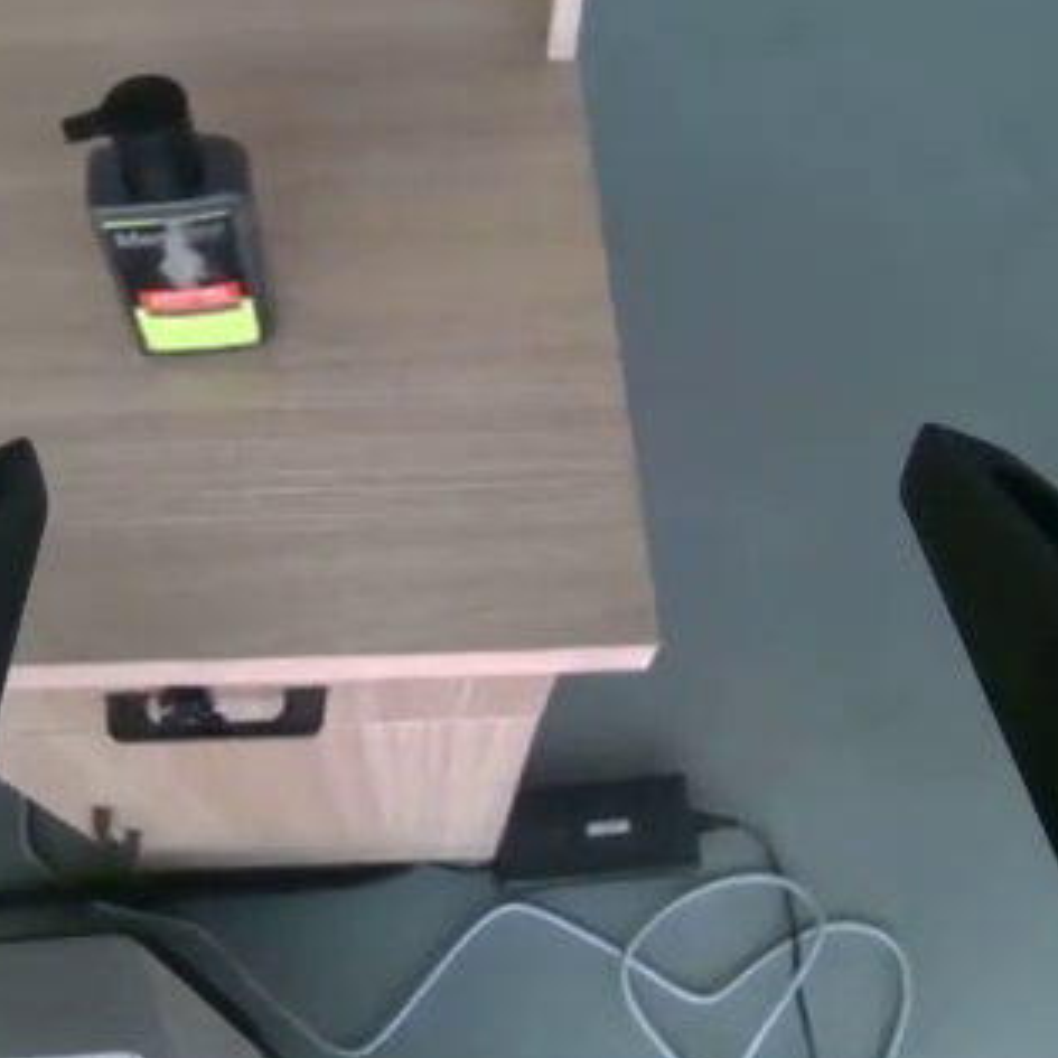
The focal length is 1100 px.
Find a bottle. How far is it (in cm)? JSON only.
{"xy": [172, 216], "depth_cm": 41.2}
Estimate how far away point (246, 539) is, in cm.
42.5
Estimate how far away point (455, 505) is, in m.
0.431
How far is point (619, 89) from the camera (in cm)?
150.1
